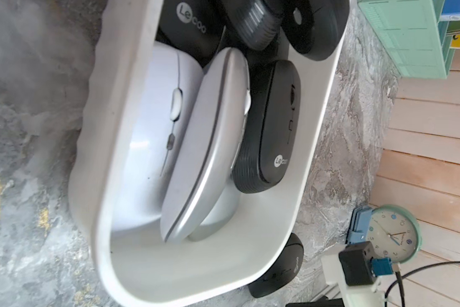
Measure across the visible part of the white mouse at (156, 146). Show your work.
Actual size ≈ 9.0 cm
Edges: (137, 227), (180, 51)
Apparent size = √((180 − 137)² + (227 − 51)²) = 181 px
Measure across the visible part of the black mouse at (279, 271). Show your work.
Actual size ≈ 7.8 cm
Edges: (257, 297), (302, 244)
Apparent size = √((302 − 257)² + (297 − 244)²) = 70 px
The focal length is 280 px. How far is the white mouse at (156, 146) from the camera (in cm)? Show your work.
Distance = focal length × actual size / apparent size = 280 × 9.0 / 181 = 13.9 cm
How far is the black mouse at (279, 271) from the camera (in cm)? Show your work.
Distance = focal length × actual size / apparent size = 280 × 7.8 / 70 = 31.2 cm
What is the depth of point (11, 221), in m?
0.139
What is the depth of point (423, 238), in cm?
66.0
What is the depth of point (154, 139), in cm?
13.8
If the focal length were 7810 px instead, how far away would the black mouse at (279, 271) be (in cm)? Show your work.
Distance = focal length × actual size / apparent size = 7810 × 7.8 / 70 = 870.3 cm
